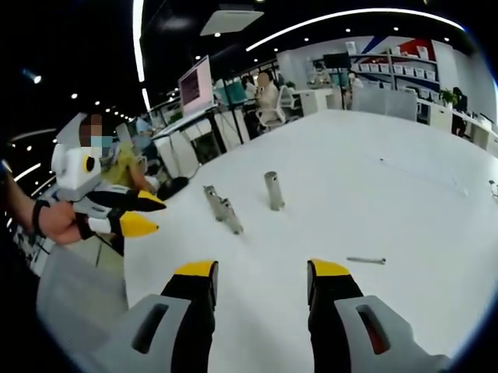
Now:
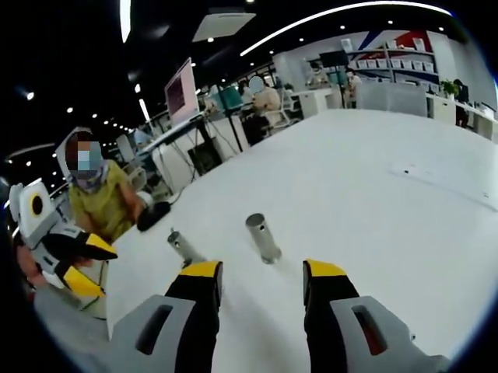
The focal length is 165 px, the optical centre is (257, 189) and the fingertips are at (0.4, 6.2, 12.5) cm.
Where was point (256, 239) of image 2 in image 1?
[269, 187]
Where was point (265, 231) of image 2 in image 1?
[276, 183]
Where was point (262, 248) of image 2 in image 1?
[272, 195]
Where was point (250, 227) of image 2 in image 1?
[266, 178]
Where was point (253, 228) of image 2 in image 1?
[268, 179]
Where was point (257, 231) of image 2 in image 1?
[270, 181]
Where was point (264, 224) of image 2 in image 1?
[276, 177]
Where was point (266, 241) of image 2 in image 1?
[276, 190]
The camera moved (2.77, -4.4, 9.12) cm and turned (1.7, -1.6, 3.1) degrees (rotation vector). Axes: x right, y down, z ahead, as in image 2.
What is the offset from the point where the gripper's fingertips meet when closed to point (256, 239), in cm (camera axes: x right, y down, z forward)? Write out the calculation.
Match in image 1: (269, 187)
Lens distortion: small
Corrected for the turn = (269, 187) rotated by (-1.7, 1.6, -3.1) degrees = (274, 191)
Disparity in y = 191 - 239 = -48 px
Pixels from centre = 191 - 189 = 2 px
Depth = (focal length * move down - pixels from centre * move ahead) / disparity = (165 * (-4.4) - 2 * 9.12) / (-48) = (-726 - 18.24) / (-48) = -744.24 / (-48) = 15.5 cm
Right of the camera = (x - centre x) * depth / focal length = (256 - 257) * 15.5 / 165 = -0.1 cm
Down from the camera = (y - centre y) * depth / focal length = (239 - 189) * 15.5 / 165 = 4.7 cm
From the fingertips = (right, down, depth) - fingertips = (-0.1, 4.7, 15.5) - (0.4, 6.2, 12.5) = (-0.5, -1.5, 3.0) cm
Between the fingers? no
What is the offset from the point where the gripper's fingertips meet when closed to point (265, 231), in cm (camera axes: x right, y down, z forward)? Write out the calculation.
Match in image 1: (276, 183)
Lens distortion: small
Corrected for the turn = (276, 183) rotated by (-1.7, 1.6, -3.1) degrees = (280, 187)
Disparity in y = 187 - 231 = -44 px
Pixels from centre = 187 - 189 = -2 px
Depth = (focal length * move down - pixels from centre * move ahead) / disparity = (165 * (-4.4) - (-2) * 9.12) / (-44) = (-726 - (-18.24)) / (-44) = -707.76 / (-44) = 16.1 cm
Right of the camera = (x - centre x) * depth / focal length = (265 - 257) * 16.1 / 165 = 0.8 cm
Down from the camera = (y - centre y) * depth / focal length = (231 - 189) * 16.1 / 165 = 4.1 cm
From the fingertips = (right, down, depth) - fingertips = (0.8, 4.1, 16.1) - (0.4, 6.2, 12.5) = (0.4, -2.1, 3.6) cm
Between the fingers? no
